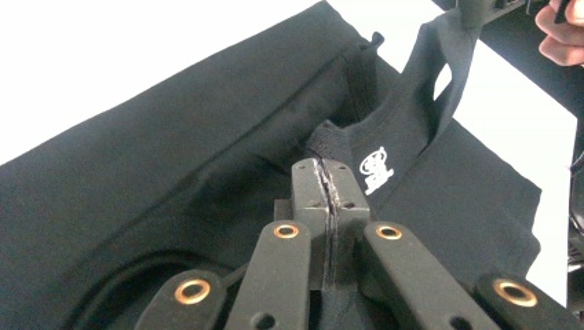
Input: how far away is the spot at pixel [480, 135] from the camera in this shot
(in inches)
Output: 13.4
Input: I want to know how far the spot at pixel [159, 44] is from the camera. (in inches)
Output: 9.4
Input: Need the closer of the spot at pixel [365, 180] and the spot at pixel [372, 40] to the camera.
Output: spot at pixel [365, 180]
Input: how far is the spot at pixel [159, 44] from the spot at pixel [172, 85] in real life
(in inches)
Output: 1.7
